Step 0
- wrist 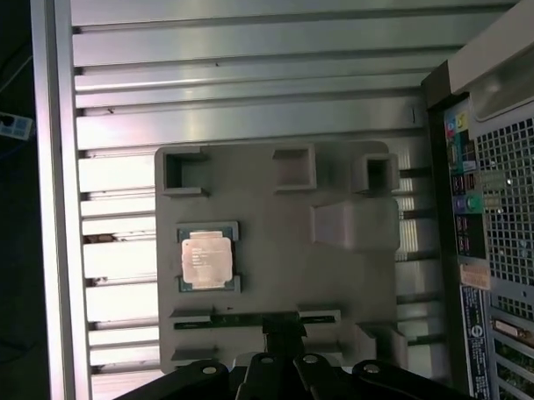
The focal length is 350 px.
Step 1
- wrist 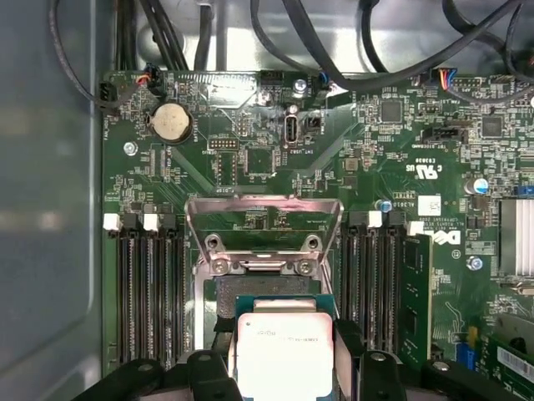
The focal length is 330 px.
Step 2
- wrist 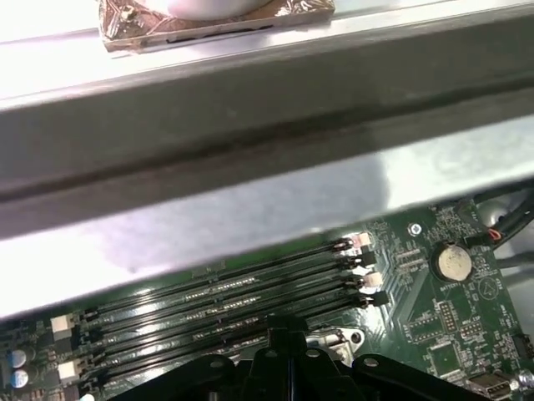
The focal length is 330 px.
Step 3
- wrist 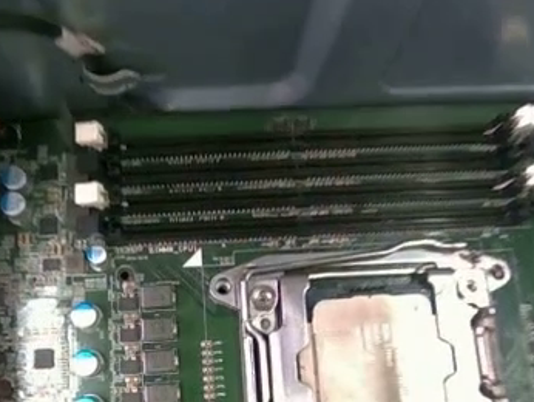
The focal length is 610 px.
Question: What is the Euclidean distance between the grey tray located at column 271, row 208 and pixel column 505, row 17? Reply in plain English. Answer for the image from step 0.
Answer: Just about 8.4 in.

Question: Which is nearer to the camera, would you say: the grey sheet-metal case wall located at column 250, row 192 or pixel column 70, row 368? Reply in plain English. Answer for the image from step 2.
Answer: That would be the grey sheet-metal case wall located at column 250, row 192.

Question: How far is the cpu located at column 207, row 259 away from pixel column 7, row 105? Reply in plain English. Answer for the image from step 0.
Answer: My estimate is 47.8 in.

